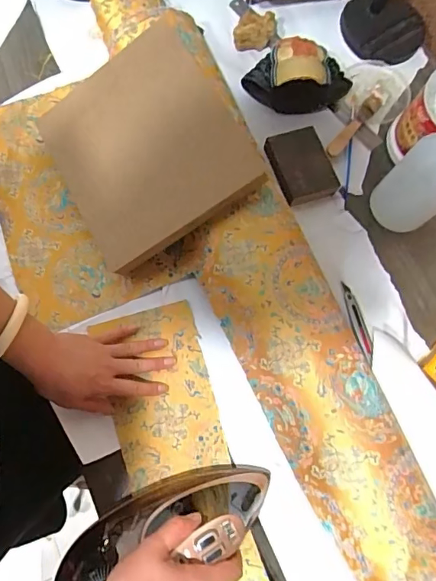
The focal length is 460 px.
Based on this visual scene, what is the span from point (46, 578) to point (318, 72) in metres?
1.251

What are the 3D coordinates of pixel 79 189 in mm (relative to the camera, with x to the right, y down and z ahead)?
(-198, -143, 627)

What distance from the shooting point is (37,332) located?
1.549 ft

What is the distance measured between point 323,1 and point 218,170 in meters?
0.405

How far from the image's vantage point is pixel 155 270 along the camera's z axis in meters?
0.617

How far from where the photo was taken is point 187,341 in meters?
0.600

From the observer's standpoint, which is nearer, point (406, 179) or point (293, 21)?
point (406, 179)

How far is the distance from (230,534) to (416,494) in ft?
0.662

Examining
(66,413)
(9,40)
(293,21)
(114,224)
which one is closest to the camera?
(66,413)

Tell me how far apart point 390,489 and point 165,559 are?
243mm

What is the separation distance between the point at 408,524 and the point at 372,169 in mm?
458

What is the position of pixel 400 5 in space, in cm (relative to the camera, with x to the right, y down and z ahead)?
(26.9, -43.7, 75.4)

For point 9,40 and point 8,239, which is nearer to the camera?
point 8,239

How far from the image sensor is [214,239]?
0.580 meters

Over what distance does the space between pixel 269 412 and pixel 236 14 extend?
0.604 meters

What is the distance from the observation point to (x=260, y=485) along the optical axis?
0.535 metres

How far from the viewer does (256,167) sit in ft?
1.767

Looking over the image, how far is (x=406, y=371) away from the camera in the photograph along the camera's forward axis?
1.983 feet

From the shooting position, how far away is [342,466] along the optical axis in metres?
0.512

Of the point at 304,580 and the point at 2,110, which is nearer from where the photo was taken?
the point at 304,580

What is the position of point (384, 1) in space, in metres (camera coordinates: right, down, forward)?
(0.245, -0.444, 0.751)

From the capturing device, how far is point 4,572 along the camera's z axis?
1107mm

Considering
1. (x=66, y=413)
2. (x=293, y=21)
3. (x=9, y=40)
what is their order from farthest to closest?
1. (x=293, y=21)
2. (x=9, y=40)
3. (x=66, y=413)
